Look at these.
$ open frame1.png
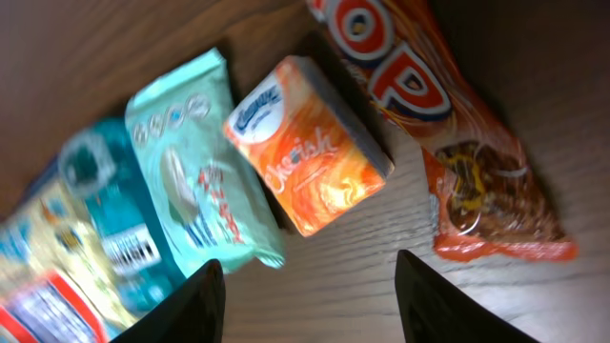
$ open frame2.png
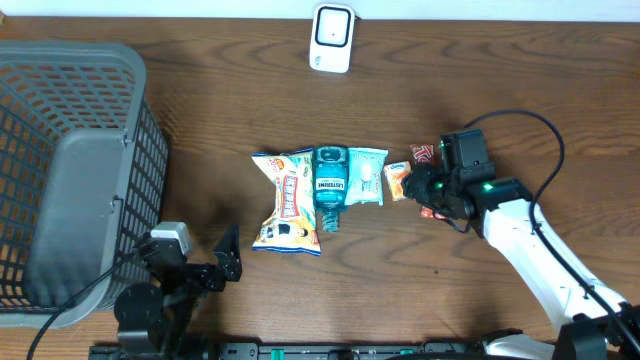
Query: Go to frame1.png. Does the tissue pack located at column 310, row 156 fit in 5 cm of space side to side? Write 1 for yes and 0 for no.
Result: 0
